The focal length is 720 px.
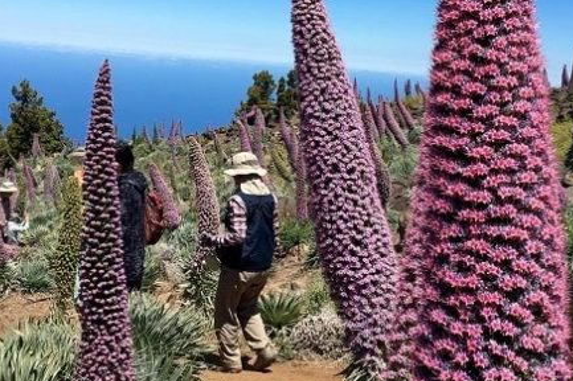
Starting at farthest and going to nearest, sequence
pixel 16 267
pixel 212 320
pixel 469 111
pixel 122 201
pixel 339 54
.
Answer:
1. pixel 16 267
2. pixel 212 320
3. pixel 122 201
4. pixel 339 54
5. pixel 469 111

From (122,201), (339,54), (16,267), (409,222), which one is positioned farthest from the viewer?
(16,267)

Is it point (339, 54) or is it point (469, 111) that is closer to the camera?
point (469, 111)

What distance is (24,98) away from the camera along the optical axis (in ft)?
143

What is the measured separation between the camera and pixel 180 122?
2696 cm

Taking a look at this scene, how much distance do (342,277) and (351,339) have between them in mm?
351

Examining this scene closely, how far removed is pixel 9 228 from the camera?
14.7 m

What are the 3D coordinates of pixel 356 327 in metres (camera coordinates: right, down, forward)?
(0.38, 0.75, 3.96)

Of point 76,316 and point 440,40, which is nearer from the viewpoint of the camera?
point 440,40

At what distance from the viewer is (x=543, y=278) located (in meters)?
1.99

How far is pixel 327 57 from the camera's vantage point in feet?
13.2

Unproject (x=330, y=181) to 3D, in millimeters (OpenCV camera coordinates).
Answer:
(239, -46, 3966)

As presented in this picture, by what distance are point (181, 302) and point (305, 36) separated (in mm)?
6943

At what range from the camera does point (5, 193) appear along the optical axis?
15.0 m

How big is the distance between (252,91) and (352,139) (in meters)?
33.4

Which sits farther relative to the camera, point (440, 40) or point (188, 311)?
point (188, 311)

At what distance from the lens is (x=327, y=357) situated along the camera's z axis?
7795 millimetres

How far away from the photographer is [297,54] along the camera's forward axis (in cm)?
406

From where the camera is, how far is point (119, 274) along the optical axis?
176 inches

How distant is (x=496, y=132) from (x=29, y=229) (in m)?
15.7

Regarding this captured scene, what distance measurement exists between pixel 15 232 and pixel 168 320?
928 cm

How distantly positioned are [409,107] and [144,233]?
2209 cm

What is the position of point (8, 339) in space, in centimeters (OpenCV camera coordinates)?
(-215, 115, 552)
